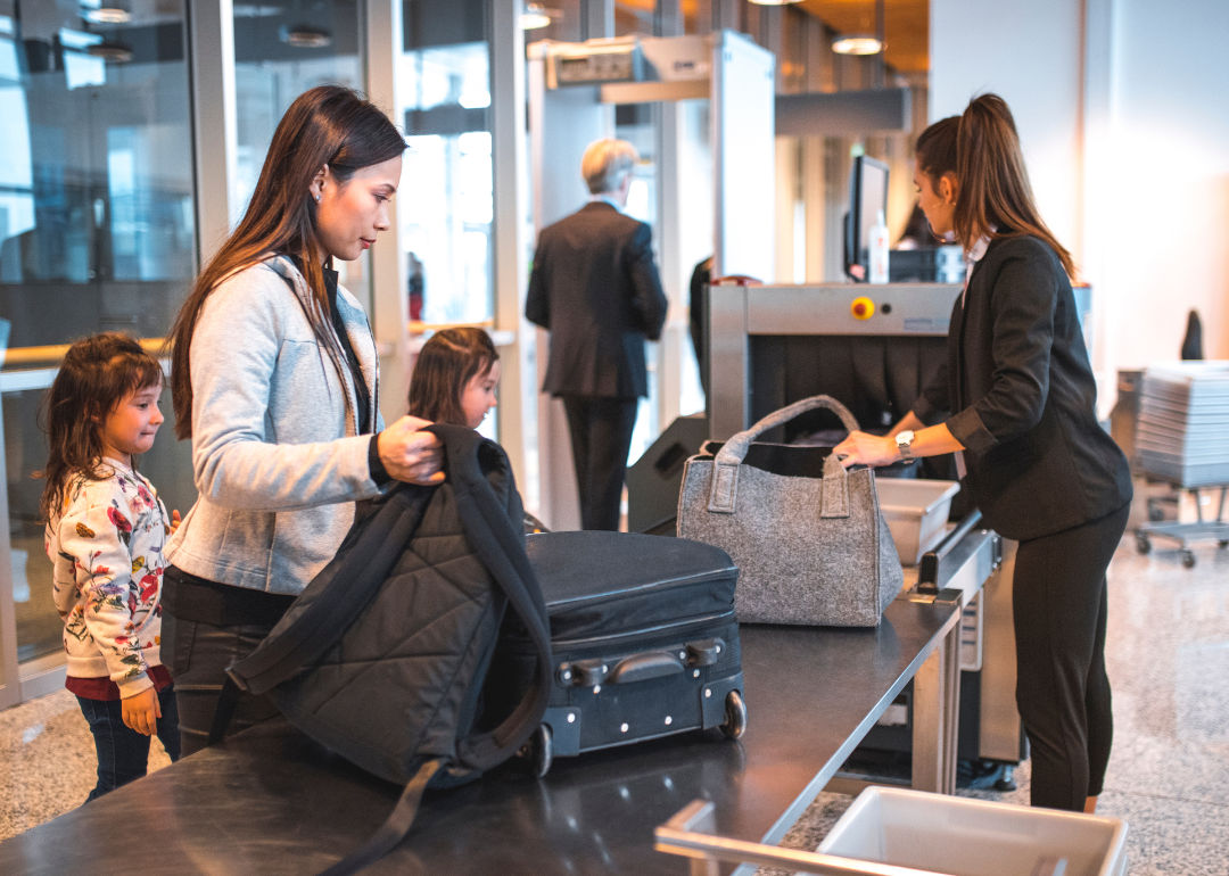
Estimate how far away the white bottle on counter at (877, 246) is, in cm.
348.8
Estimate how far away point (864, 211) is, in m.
3.611
